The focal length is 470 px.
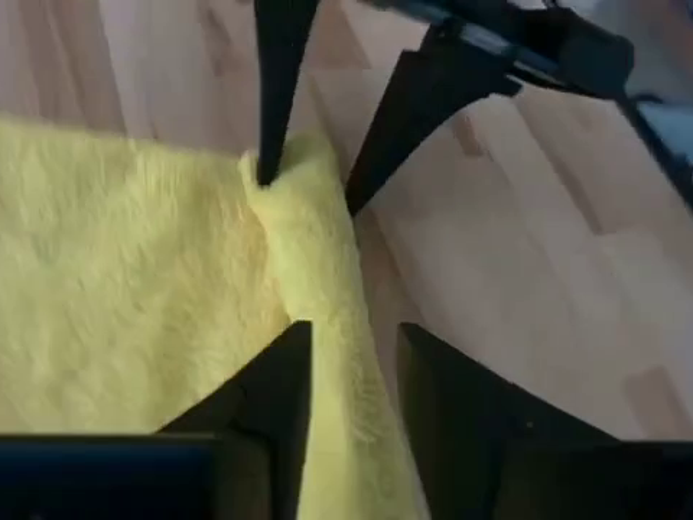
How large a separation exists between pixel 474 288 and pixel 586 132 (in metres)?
0.16

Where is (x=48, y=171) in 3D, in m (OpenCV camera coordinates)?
(-0.105, -0.031, 0.159)

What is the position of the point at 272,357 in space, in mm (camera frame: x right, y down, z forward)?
(-13, 17, 82)

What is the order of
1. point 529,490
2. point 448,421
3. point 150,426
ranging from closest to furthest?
point 529,490 → point 448,421 → point 150,426

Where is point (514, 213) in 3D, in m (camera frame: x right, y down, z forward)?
(0.083, -0.023, 0.238)

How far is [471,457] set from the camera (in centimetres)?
6.9

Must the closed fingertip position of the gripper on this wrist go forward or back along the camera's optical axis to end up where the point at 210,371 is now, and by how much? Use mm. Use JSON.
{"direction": "forward", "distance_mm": 38}

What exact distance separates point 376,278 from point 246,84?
108mm

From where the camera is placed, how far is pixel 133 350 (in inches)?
5.63

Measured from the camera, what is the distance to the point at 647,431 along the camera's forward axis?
204 mm

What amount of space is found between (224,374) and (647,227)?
249 millimetres

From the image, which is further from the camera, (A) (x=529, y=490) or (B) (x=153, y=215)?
(B) (x=153, y=215)

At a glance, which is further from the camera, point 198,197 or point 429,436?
point 198,197

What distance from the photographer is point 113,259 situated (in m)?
0.15

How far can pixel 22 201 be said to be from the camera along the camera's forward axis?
5.95 inches

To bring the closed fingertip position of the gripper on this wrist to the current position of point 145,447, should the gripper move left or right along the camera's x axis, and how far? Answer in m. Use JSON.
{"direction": "left", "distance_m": 0.019}

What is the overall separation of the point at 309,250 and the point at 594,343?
14.1cm

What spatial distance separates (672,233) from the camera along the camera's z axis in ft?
0.91

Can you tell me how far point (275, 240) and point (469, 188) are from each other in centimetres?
11.2

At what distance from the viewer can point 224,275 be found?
0.16 metres

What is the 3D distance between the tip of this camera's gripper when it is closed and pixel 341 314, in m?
0.05

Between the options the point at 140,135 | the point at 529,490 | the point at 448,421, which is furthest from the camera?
the point at 140,135

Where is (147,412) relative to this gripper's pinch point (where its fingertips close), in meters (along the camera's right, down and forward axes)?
(-0.064, 0.026, 0.027)

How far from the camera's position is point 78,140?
168mm

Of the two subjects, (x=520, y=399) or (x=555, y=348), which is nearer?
(x=520, y=399)

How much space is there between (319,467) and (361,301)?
0.189 feet

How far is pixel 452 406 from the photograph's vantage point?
0.07m
